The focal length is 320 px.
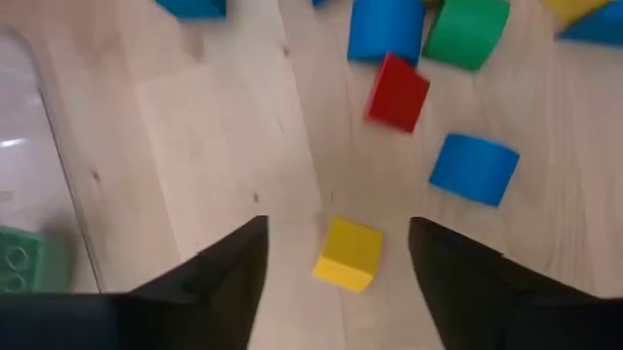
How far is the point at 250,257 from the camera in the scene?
0.077 metres

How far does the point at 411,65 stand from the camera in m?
0.165

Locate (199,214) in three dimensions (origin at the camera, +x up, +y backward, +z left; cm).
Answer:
(-2.2, -19.2, 7.0)

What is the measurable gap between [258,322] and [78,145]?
0.157 m

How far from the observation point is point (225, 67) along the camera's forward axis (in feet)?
0.595

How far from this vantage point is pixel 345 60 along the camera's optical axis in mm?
176

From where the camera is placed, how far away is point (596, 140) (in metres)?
0.172

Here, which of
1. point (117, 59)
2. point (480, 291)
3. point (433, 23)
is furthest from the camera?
point (117, 59)

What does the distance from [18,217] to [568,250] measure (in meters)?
0.338

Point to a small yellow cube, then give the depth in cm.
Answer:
(348,255), 17.4 cm

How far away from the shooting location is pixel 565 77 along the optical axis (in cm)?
16.9

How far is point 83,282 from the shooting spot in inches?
7.90

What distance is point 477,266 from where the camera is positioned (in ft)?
0.230

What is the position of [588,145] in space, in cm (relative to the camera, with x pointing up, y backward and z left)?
(1.8, -17.2, -15.2)

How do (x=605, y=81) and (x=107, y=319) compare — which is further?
(x=605, y=81)

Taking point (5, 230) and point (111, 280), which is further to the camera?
point (111, 280)

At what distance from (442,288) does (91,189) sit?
0.684ft

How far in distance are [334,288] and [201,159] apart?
111 millimetres
